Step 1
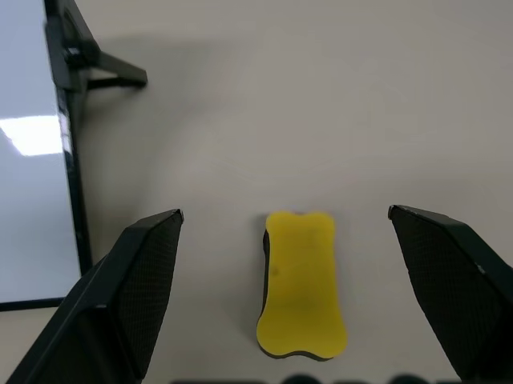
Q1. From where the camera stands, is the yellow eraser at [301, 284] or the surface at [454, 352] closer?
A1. surface at [454, 352]

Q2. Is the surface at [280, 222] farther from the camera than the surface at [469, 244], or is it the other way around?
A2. surface at [280, 222]

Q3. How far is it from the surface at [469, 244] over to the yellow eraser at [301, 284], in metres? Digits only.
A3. 0.094

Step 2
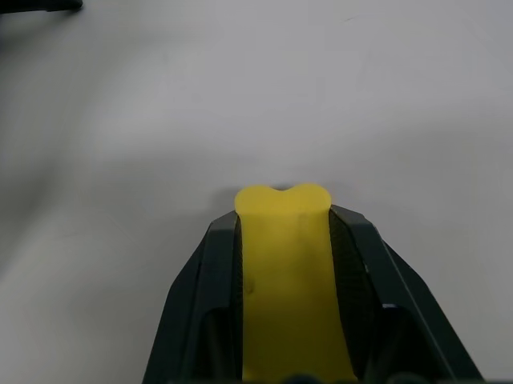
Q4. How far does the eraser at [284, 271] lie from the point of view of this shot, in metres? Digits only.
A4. 0.088

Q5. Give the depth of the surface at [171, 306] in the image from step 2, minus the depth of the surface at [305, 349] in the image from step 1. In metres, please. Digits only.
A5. -0.078

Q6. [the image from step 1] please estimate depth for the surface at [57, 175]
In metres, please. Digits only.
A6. 0.155

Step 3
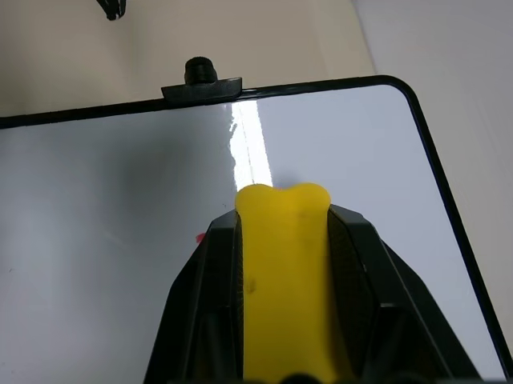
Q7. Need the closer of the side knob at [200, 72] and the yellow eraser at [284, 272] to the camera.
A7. yellow eraser

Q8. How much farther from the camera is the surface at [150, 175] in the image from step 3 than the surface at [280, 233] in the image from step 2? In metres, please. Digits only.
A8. 0.026

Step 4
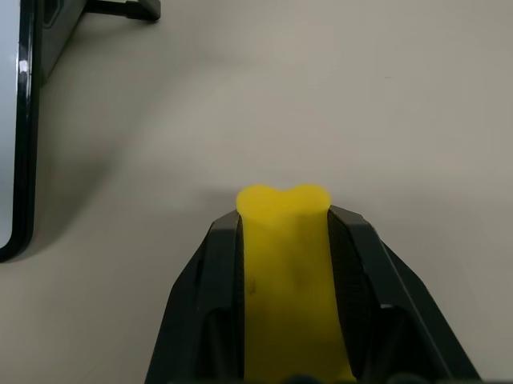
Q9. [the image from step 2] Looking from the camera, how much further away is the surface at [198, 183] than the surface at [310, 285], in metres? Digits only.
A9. 0.029

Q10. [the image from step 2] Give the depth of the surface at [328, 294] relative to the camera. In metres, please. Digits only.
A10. 0.085

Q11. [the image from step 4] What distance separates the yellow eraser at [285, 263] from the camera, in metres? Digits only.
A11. 0.088

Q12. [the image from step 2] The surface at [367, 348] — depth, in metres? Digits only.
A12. 0.066

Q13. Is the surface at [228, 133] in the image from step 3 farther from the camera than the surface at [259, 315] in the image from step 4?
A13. Yes

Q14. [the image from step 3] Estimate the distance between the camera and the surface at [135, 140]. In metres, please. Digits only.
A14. 0.120

